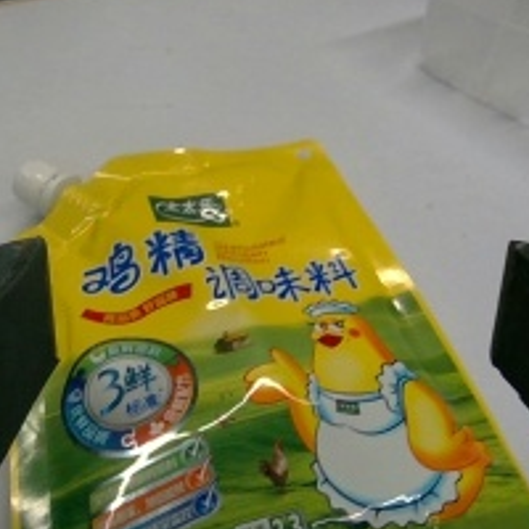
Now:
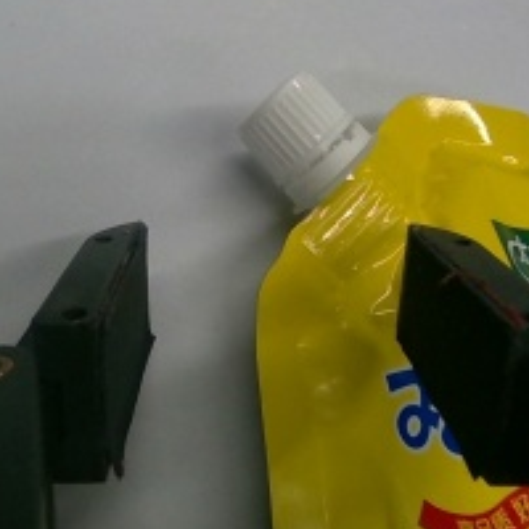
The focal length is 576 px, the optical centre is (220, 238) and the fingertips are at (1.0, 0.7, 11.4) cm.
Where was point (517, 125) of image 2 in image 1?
[186, 154]
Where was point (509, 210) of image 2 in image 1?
[165, 189]
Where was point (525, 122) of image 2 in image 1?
[194, 153]
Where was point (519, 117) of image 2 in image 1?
[189, 150]
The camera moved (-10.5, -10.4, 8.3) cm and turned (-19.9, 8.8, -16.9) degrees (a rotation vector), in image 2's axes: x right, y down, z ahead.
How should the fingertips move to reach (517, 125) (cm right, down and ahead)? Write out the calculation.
Match in image 1: (186, 154)
Lens distortion: small
Without the rotation = (186, 154) rotated by (19.9, -8.8, 16.9) degrees = (149, -94)
Shift in x = 149 - 517 = -368 px
Pixels from centre = 149 - 220 = -71 px
Depth = (focal length * move right - pixels from centre * move ahead) / shift = (576 * (-10.5) - (-71) * 8.3) / (-368) = (-6048 - (-589.3)) / (-368) = -5458.7 / (-368) = 14.8 cm
Right of the camera = (x - centre x) * depth / focal length = (517 - 220) * 14.8 / 576 = 7.6 cm
Down from the camera = (y - centre y) * depth / focal length = (125 - 238) * 14.8 / 576 = -2.9 cm
Offset = (right, down, depth) - fingertips = (7.6, -2.9, 14.8) - (1.0, 0.7, 11.4) = (6.6, -3.6, 3.4) cm
If I closed now, would that point be between the fingertips? no
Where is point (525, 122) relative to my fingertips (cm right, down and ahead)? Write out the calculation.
Match in image 1: (194, 153)
Lens distortion: small
Without the rotation = (194, 153) rotated by (19.9, -8.8, 16.9) degrees = (158, -92)
Shift in x = 158 - 525 = -367 px
Pixels from centre = 158 - 220 = -62 px
Depth = (focal length * move right - pixels from centre * move ahead) / shift = (576 * (-10.5) - (-62) * 8.3) / (-367) = (-6048 - (-514.6)) / (-367) = -5533.4 / (-367) = 15.1 cm
Right of the camera = (x - centre x) * depth / focal length = (525 - 220) * 15.1 / 576 = 8.0 cm
Down from the camera = (y - centre y) * depth / focal length = (122 - 238) * 15.1 / 576 = -3.0 cm
Offset = (right, down, depth) - fingertips = (8.0, -3.0, 15.1) - (1.0, 0.7, 11.4) = (7.0, -3.7, 3.7) cm
If I closed now, would that point be between the fingertips? no
